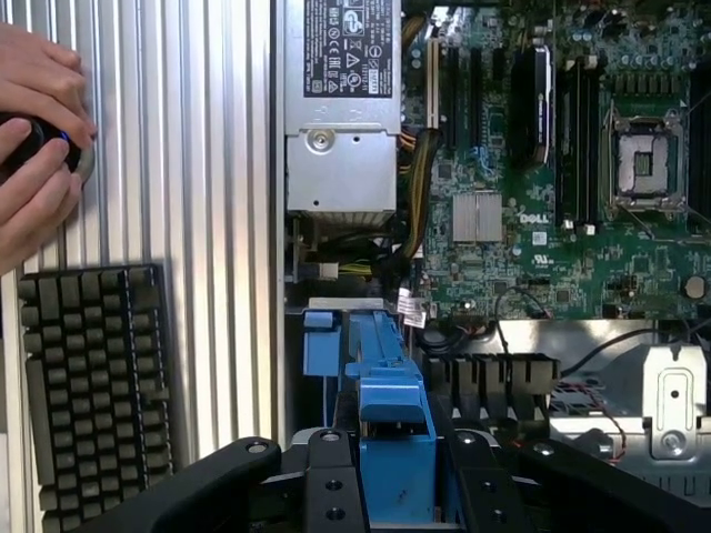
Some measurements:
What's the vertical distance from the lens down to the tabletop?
around 42.1 centimeters
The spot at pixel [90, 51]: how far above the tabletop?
around 0.0 centimeters
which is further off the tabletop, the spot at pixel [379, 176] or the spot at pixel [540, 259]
the spot at pixel [379, 176]
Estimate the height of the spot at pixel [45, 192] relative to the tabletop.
around 5.4 centimeters
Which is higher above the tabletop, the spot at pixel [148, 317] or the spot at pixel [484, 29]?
the spot at pixel [148, 317]
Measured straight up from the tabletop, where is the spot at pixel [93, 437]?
around 3.5 centimeters
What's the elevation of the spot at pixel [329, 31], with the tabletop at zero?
around 17.0 centimeters
